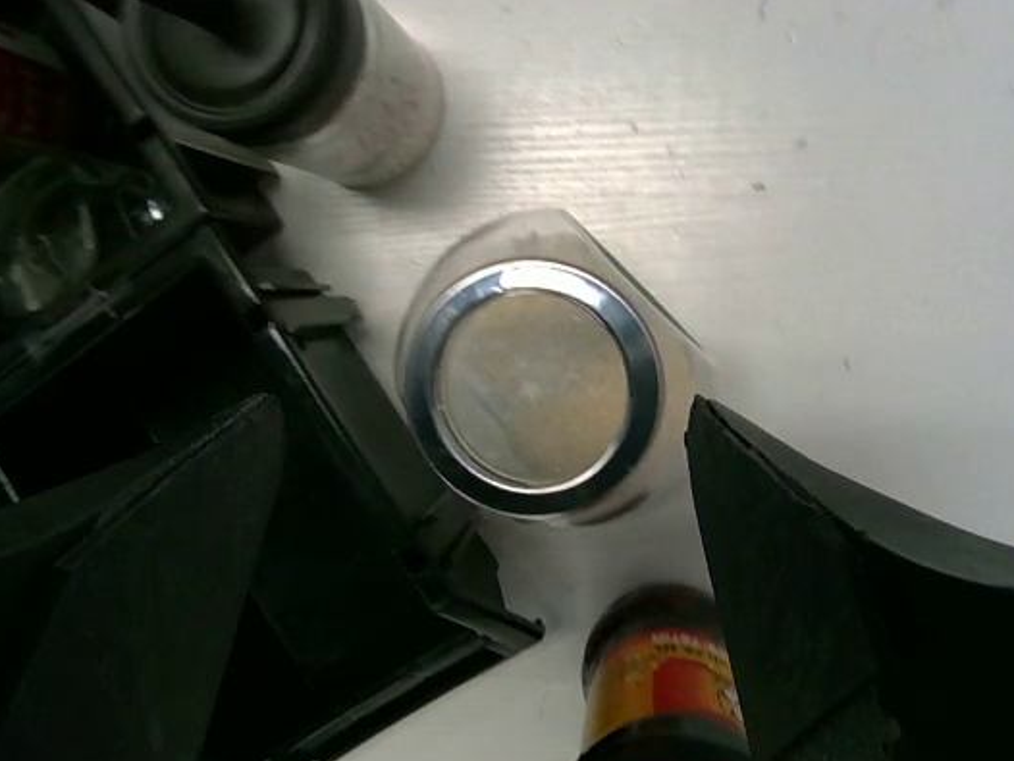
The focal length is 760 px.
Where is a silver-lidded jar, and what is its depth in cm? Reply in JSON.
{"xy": [546, 372], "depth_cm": 19.5}
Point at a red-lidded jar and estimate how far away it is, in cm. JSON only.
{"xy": [666, 723], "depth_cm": 19.5}
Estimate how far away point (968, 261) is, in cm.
27.4
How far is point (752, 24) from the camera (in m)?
0.282
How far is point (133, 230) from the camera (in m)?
0.315
